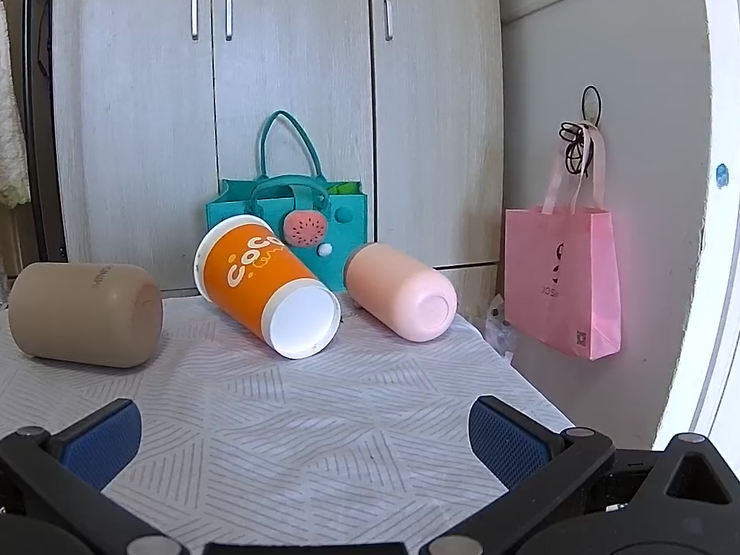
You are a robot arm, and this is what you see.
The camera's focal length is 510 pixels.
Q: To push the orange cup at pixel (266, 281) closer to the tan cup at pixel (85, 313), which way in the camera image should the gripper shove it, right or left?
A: left
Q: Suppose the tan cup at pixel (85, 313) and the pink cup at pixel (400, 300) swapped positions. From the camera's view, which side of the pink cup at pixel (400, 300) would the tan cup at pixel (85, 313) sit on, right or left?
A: right
